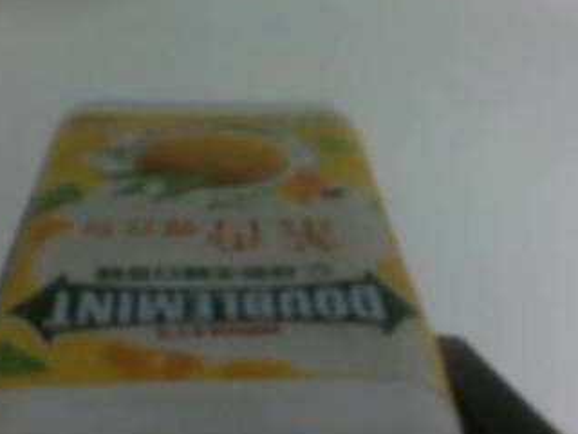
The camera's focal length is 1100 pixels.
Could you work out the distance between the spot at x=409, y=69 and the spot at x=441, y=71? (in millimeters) Roughly 8 mm.
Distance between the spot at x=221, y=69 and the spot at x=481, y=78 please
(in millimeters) Roughly 63 mm.
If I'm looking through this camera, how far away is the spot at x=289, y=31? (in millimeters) Roughly 265 mm.
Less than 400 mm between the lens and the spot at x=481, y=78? Yes.
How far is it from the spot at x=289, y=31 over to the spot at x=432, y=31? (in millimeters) Roughly 34 mm.
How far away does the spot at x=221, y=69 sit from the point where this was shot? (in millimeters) Roughly 269 mm.
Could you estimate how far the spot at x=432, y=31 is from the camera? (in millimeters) Roughly 265 mm.
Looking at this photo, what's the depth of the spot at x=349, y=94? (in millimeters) Roughly 270 mm.
